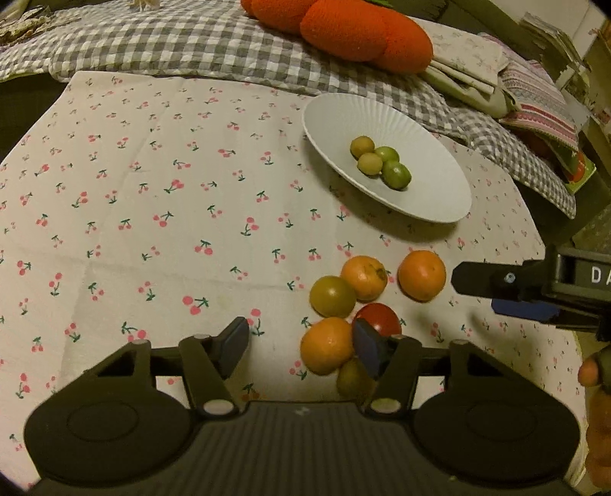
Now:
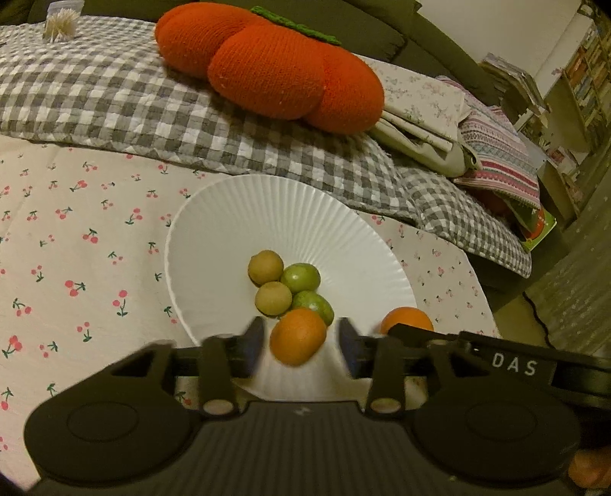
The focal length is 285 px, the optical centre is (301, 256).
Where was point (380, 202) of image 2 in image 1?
[437, 125]
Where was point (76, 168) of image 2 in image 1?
[204, 91]
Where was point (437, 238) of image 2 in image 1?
[484, 158]
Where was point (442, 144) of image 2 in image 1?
[484, 88]
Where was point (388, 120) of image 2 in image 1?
[438, 68]
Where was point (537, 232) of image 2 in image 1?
[578, 176]
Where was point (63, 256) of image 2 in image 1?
[214, 136]
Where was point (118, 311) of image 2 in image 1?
[265, 164]
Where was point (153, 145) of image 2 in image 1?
[266, 76]
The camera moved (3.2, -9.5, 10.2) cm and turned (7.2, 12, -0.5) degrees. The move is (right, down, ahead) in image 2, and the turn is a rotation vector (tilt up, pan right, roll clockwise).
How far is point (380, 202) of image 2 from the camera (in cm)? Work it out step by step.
Match in image 1: (437, 125)
Lens distortion: too large to triangulate
Depth ≈ 38.0 cm
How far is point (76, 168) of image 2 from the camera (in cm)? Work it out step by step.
Match in image 1: (204, 91)
Lens distortion: too large to triangulate
Depth ≈ 20.8 cm
